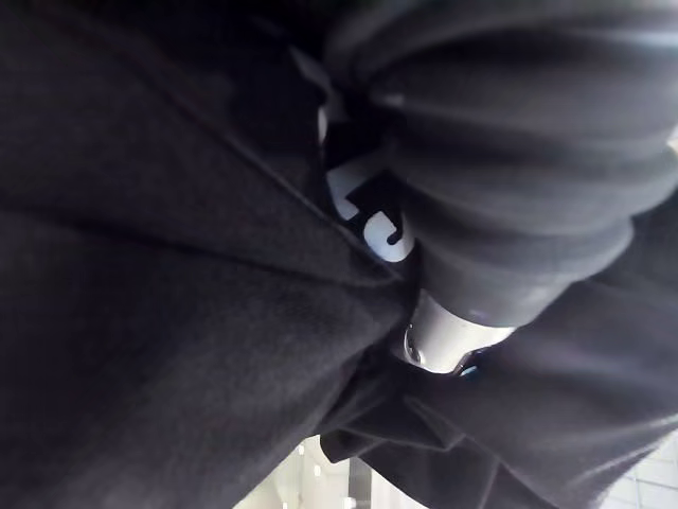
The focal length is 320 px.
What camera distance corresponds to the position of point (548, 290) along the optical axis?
6.2cm

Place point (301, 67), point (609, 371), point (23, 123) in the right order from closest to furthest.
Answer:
point (23, 123), point (301, 67), point (609, 371)

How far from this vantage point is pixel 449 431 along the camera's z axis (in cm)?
10.8

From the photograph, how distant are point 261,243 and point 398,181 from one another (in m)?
0.031

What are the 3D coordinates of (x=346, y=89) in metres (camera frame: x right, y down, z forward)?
(0.000, -0.034, 0.063)

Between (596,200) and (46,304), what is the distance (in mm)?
81

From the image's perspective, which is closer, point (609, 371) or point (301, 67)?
point (301, 67)

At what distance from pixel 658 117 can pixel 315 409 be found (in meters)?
0.078

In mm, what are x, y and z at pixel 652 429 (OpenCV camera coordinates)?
(113, 62, 117)

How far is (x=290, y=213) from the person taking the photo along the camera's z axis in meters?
0.061

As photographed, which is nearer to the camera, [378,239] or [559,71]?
[559,71]

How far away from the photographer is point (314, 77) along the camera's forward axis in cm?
6.3

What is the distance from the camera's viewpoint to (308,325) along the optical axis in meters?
0.065

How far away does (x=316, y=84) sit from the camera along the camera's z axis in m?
0.064

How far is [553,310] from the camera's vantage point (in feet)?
0.325

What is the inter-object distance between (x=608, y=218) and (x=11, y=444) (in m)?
0.092

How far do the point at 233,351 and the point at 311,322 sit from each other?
0.052 ft

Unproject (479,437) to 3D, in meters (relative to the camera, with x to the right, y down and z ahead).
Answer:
(0.044, 0.057, 0.106)

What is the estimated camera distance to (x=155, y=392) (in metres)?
0.051

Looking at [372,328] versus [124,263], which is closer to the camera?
[124,263]

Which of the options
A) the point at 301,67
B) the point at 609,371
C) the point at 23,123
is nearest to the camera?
the point at 23,123

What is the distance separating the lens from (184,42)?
0.162 ft
